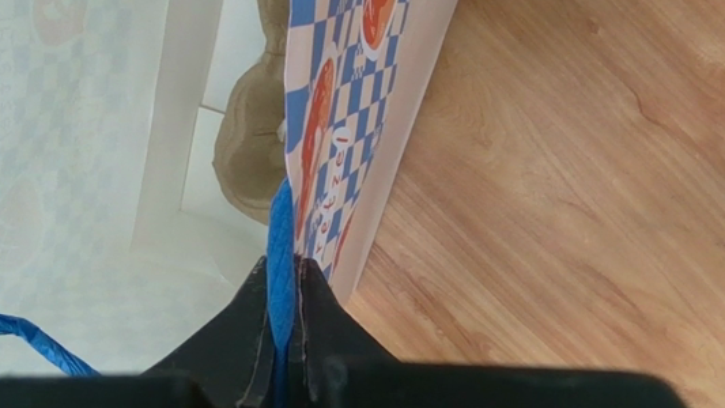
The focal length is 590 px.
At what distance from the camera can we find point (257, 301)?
0.11 m

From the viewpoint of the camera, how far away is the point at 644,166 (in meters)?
0.38

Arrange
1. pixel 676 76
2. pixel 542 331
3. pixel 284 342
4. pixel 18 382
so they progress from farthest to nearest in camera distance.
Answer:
pixel 542 331
pixel 676 76
pixel 284 342
pixel 18 382

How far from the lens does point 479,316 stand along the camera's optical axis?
1.390 feet

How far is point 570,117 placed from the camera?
0.38 m

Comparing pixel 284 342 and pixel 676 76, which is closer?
pixel 284 342

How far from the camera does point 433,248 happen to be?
41.7cm

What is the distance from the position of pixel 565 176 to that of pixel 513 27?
9.8cm

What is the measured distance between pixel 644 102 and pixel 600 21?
0.05 metres

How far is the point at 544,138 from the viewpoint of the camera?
1.256 ft

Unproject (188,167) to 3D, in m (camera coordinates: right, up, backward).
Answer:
(-0.133, 0.027, -0.432)

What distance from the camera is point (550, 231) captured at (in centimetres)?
39.8

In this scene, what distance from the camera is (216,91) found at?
0.41 metres

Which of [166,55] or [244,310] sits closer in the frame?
[244,310]

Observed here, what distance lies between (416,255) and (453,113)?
0.10 m

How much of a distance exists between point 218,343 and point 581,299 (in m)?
0.36

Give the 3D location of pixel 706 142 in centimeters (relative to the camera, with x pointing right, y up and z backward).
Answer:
(19.7, 3.6, -36.6)

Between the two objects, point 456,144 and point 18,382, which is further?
point 456,144

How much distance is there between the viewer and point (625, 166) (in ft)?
1.24

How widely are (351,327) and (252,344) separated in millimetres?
17

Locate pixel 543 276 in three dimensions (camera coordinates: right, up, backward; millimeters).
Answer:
(118, -48, -407)

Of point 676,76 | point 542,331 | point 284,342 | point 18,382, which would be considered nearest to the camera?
point 18,382

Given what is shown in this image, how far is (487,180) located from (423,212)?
48 millimetres
